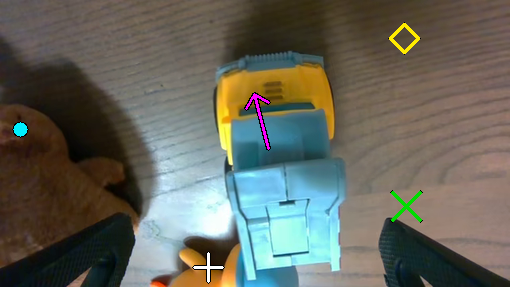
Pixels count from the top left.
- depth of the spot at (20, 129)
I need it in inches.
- The photo places the spot at (20, 129) at a depth of 5.2 inches.
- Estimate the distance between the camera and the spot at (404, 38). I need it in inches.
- The spot at (404, 38) appears at a camera distance of 5.9 inches.
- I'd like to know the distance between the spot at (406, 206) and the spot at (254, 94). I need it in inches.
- The direct distance between the spot at (406, 206) and the spot at (254, 94) works out to 5.9 inches.
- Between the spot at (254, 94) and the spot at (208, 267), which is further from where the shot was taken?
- Comparing the spot at (254, 94) and the spot at (208, 267), the more distant object is the spot at (208, 267).
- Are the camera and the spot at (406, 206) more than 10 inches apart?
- No
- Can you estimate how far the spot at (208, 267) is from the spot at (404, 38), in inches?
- A string stretched from the spot at (404, 38) to the spot at (208, 267) would measure 7.9 inches.
